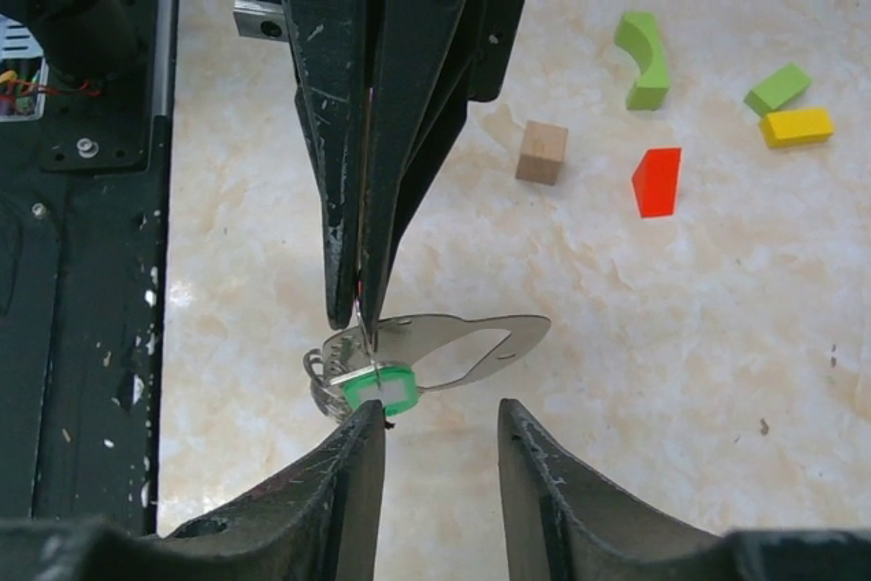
Fingertips: closer than 2 inches to the green tag? Yes
What side-to-side motion aligns the claw with the yellow block @ (797,126)? I need it in inches. Use signs: + is right. +10.6
Where along the depth axis is the yellow block @ (797,126), counting from the camera? I need it in inches. 17.9
What is the forward (approach-axis) distance from the jaw tips to the red block @ (656,174)? I need it in inches. 10.8
